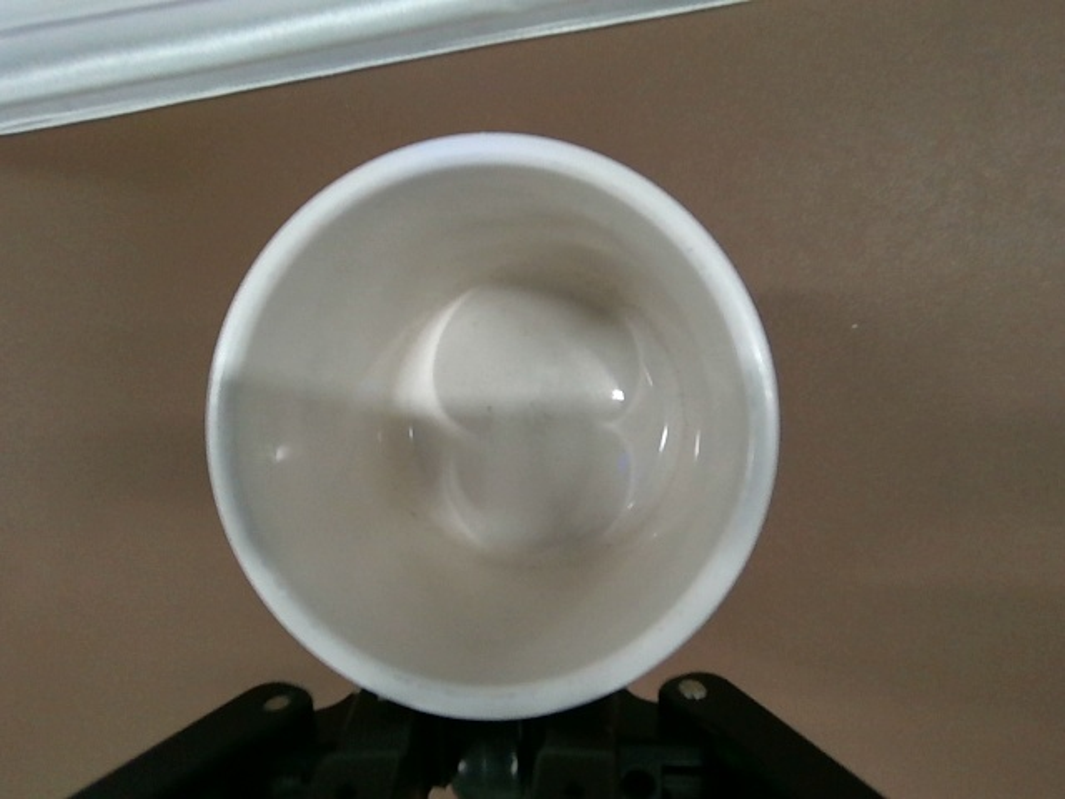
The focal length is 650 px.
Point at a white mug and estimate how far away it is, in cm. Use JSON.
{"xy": [493, 398], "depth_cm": 17.5}
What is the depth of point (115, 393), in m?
0.267
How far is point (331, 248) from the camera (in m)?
0.113
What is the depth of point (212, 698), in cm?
27.1
